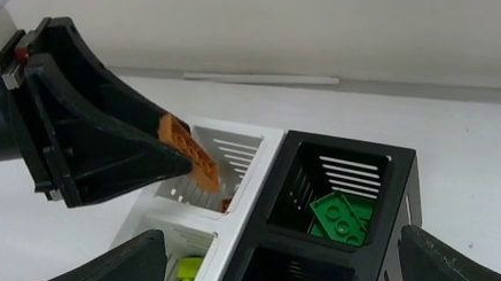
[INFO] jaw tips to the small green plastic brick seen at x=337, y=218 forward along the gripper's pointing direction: 146 mm
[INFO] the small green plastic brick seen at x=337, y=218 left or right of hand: Right
